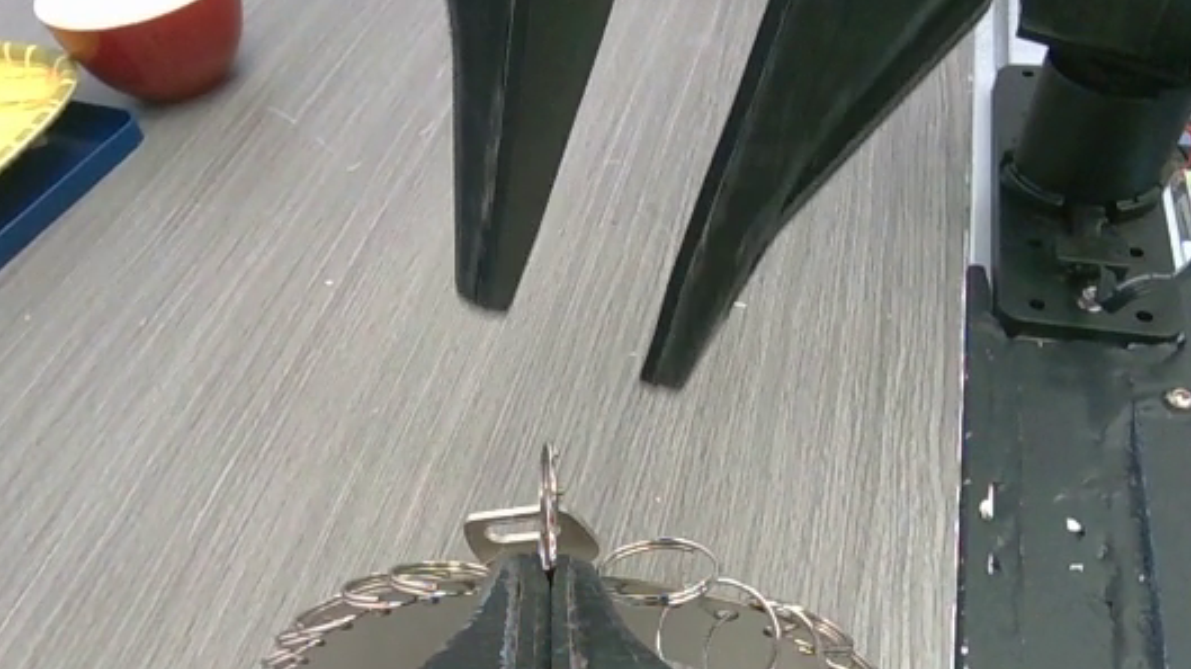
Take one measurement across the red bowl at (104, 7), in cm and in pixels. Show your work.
True size ≈ 10.2 cm
Opposite edges: (53, 34), (241, 7)
Size in pixels = sqrt((241 - 53)^2 + (34 - 7)^2) = 190 px
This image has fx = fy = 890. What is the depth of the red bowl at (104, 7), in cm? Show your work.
Distance from the camera = focal length * true size / size in pixels = 890 * 10.2 / 190 = 47.8 cm
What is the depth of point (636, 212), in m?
0.436
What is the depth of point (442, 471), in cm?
34.8
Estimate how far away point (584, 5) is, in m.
0.122
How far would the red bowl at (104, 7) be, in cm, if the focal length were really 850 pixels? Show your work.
Distance from the camera = focal length * true size / size in pixels = 850 * 10.2 / 190 = 45.6 cm
